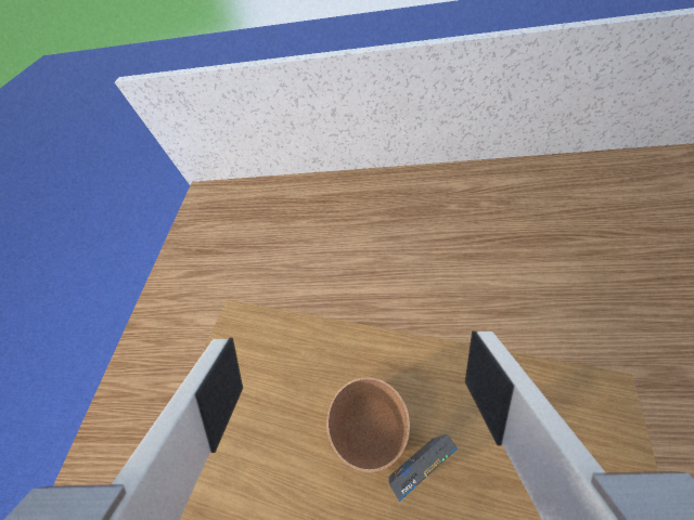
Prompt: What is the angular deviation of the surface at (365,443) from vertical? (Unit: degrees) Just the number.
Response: 90

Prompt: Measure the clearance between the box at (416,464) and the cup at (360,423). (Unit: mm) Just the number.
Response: 10

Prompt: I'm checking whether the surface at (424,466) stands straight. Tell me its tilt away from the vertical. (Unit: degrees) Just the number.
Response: 90

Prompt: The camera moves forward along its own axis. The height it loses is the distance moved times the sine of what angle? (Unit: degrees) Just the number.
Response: 56

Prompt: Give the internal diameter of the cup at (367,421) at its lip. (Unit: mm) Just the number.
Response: 90

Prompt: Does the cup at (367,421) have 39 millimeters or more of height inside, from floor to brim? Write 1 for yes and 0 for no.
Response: 1

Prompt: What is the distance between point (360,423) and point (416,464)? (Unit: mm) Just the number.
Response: 136

